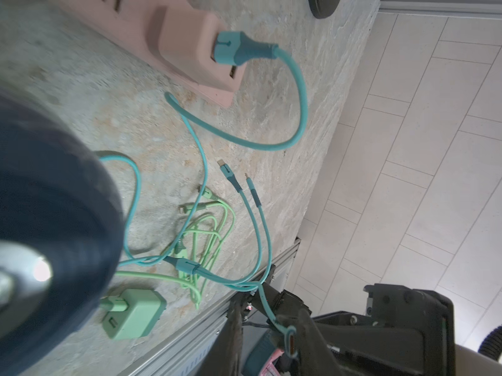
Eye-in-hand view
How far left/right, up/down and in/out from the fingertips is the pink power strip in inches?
It needs 2 inches left, 4 inches up and 3 inches forward.
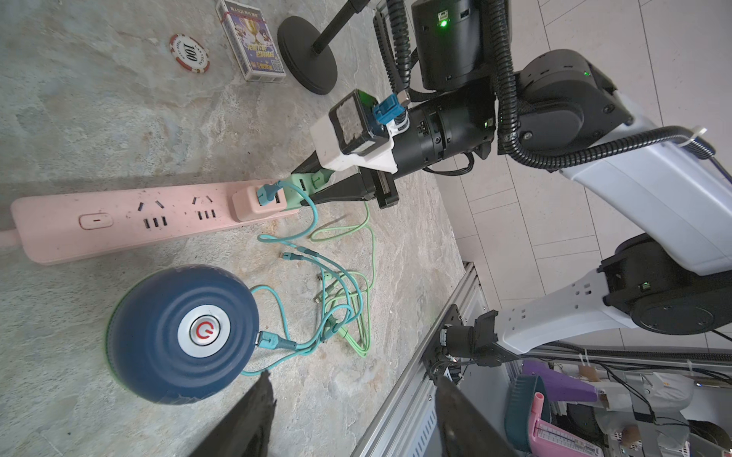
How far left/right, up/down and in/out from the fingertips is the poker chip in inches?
It needs 7 inches left, 5 inches up and 11 inches forward.
